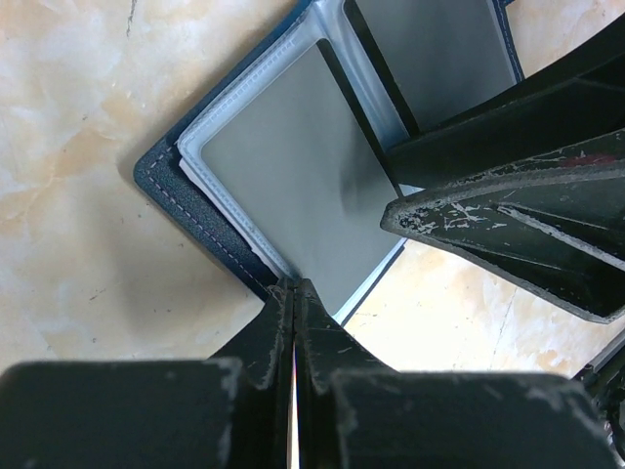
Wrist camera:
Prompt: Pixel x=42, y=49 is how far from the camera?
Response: The depth is 0.098 m.

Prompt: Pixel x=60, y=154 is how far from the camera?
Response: The depth is 0.104 m.

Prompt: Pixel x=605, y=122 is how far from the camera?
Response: The depth is 0.139 m.

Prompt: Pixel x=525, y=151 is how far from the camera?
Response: The depth is 0.151 m.

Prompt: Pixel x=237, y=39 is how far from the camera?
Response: The depth is 0.125 m.

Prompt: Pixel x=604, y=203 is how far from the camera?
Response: The depth is 0.124 m.

